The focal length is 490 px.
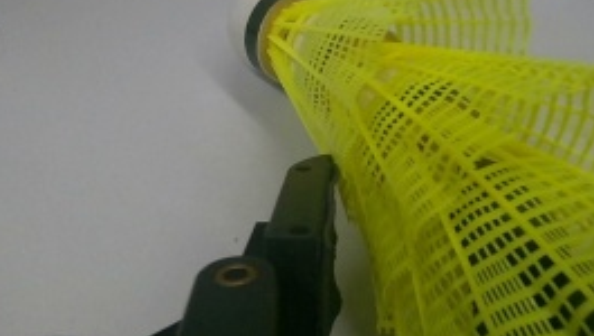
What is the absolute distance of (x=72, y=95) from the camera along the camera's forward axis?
155mm

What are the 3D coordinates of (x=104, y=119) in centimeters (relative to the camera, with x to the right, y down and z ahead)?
(-5.5, -1.4, 14.9)

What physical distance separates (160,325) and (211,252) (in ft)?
0.065

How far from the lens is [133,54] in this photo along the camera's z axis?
0.163 meters

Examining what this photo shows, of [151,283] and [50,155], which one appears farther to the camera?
[50,155]

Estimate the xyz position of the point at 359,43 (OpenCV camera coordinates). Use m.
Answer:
(0.013, -0.026, 0.101)

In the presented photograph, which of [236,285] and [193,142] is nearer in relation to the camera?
[236,285]

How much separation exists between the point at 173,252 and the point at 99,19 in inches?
3.72

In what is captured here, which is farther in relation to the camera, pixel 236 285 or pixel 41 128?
pixel 41 128

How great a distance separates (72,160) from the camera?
0.141m

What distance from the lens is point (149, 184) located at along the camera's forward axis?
13.5 centimetres

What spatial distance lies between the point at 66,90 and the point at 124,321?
0.077 m

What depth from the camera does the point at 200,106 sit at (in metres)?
0.149

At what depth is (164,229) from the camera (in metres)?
0.127

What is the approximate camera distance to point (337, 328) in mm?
108

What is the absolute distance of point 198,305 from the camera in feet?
0.207

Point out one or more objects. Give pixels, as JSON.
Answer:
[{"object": "mesh skirt", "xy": [465, 175]}]

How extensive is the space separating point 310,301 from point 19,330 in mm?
79
